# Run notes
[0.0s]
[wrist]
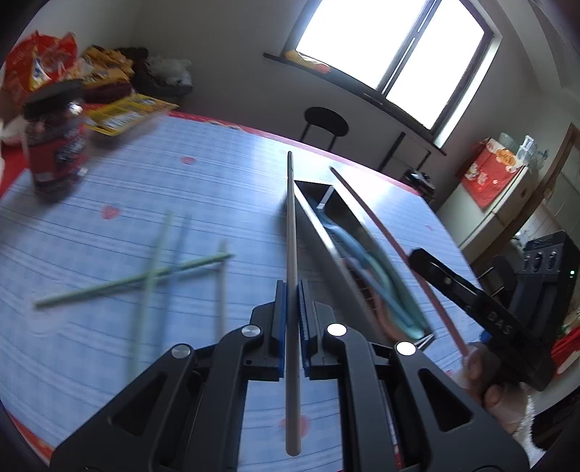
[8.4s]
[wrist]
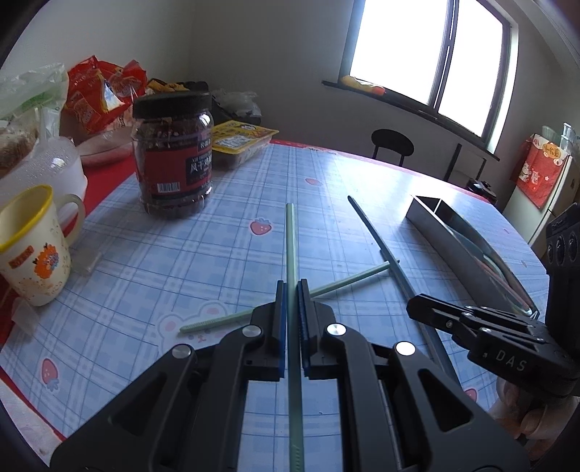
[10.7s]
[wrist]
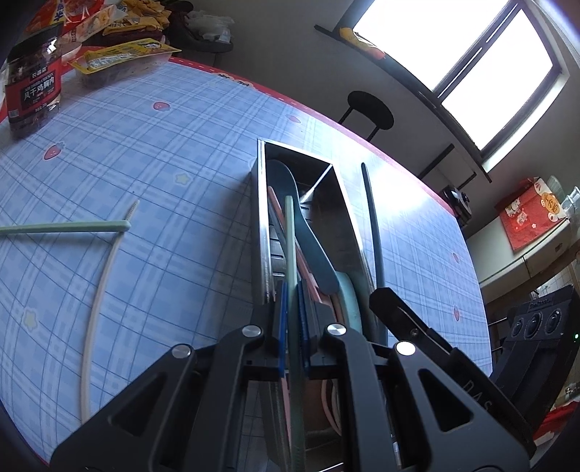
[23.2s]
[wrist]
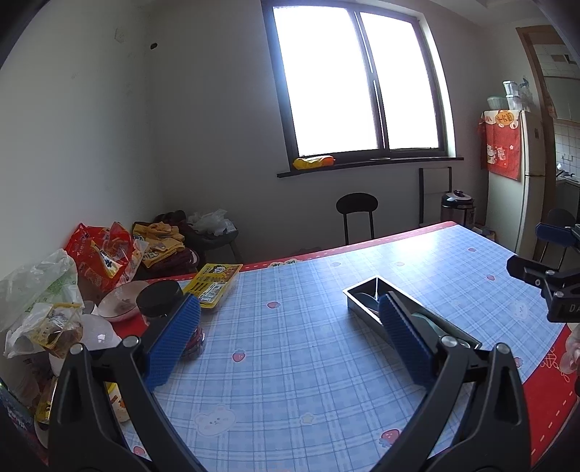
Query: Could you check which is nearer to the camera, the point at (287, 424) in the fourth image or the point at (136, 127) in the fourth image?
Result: The point at (287, 424) in the fourth image.
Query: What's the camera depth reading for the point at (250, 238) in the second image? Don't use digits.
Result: Two hundred thirty-five millimetres.
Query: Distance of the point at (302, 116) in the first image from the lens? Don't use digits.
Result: One thousand one hundred fifty-nine millimetres.
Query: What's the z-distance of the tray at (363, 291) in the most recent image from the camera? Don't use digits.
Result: Four hundred fifty-three millimetres.
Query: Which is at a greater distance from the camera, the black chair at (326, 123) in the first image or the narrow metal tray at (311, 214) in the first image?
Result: The black chair.
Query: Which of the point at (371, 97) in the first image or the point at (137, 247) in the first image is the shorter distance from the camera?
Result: The point at (137, 247) in the first image.
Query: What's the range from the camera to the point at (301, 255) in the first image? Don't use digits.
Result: Two hundred eighty millimetres.
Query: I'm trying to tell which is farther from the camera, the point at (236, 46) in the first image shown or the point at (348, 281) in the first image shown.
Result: The point at (236, 46) in the first image shown.
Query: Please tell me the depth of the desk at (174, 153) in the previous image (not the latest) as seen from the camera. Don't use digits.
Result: Two hundred one millimetres.
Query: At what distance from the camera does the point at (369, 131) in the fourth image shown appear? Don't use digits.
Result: One thousand four hundred twenty-six millimetres.
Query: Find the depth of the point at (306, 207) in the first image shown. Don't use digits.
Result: Two hundred eighty-five millimetres.
